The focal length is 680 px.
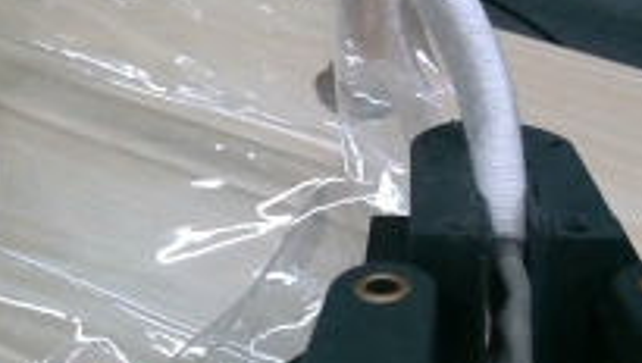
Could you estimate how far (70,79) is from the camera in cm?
36.4

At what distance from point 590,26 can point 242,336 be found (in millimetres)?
1391

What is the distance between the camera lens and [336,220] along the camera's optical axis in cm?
29.6

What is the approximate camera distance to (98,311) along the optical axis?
10.67 inches

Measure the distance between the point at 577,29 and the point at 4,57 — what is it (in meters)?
1.301

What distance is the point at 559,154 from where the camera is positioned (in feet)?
0.295

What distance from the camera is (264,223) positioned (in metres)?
0.299

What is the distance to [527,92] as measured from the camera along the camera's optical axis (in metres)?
0.375

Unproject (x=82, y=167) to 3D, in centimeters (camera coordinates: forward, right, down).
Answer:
(32.3, -10.4, -0.7)

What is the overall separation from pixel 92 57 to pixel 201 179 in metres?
0.110

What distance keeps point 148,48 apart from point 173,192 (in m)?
0.107

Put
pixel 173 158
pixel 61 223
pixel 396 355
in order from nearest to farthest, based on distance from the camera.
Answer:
pixel 396 355 → pixel 61 223 → pixel 173 158

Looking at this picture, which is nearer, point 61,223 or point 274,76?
point 61,223

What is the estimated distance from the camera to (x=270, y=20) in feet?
1.321

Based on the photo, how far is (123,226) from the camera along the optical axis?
29.7 cm

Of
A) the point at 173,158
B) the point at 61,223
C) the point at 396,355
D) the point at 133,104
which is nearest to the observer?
the point at 396,355

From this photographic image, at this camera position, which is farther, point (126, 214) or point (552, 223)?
point (126, 214)

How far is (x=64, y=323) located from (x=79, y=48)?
0.171 meters

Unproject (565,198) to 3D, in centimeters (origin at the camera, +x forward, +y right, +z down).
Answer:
(7.9, 2.9, 0.2)

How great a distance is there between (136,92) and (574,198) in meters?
0.307

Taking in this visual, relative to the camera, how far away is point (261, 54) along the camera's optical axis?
1.251 feet

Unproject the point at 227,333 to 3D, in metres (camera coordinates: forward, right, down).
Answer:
(0.263, -0.033, 0.055)

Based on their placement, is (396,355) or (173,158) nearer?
(396,355)
